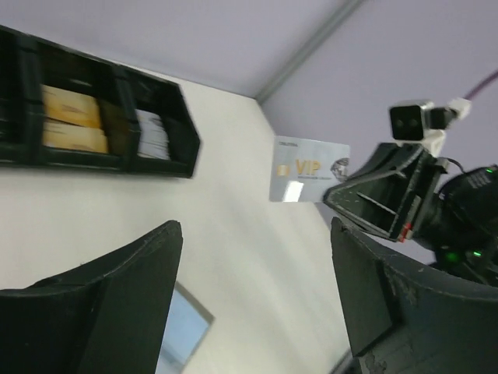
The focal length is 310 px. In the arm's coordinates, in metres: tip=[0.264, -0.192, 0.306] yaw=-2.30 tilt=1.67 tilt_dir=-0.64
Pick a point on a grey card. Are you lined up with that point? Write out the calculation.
Grey card: pixel (308, 167)
Where the gripper would land if lowered straight down: (74, 370)
Gap right in the image ≈ 0.066 m
Gap up in the image ≈ 0.108 m
Image right, in the arm's axes = (cos(yaw), sin(yaw)) = (cos(-2.30), sin(-2.30)) = (-0.666, -0.746)
Image up, in the arm's axes = (-sin(yaw), cos(yaw)) = (0.746, -0.666)
Move = gap right × image right + gap up × image up = 0.066 × (-0.666, -0.746) + 0.108 × (0.746, -0.666) = (0.037, -0.121) m
Goal = tip + move = (0.264, -0.192) + (0.037, -0.121) = (0.301, -0.313) m
Length of the move = √(0.037² + (-0.121)²) = 0.127 m
Lined up (within 0.02 m)? 0.127 ≥ 0.02, so no
